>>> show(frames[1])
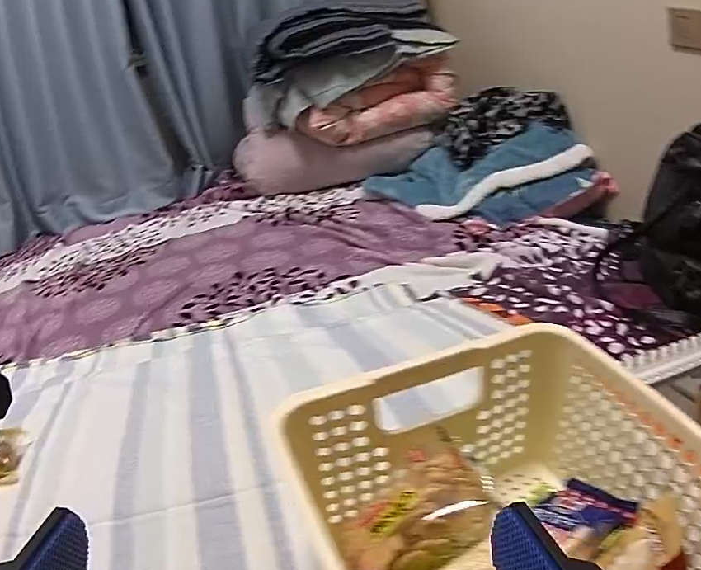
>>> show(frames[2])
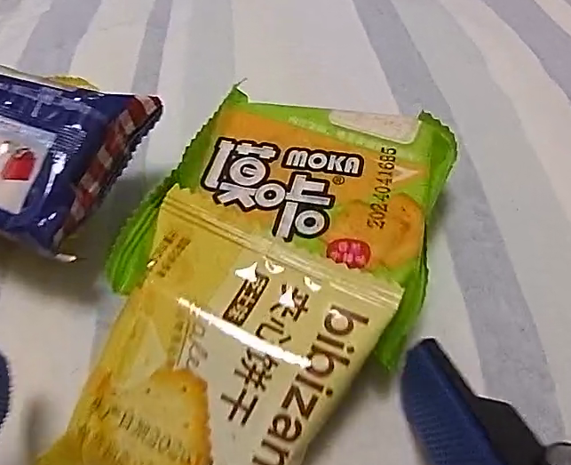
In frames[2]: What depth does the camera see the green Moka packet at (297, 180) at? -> 5.2 in.
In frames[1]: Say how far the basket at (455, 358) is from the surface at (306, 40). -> 45.4 in.
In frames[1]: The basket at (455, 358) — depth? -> 11.2 in.
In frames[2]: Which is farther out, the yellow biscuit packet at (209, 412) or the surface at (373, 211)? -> The surface at (373, 211).
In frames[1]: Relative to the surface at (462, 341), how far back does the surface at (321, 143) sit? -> 33.2 in.
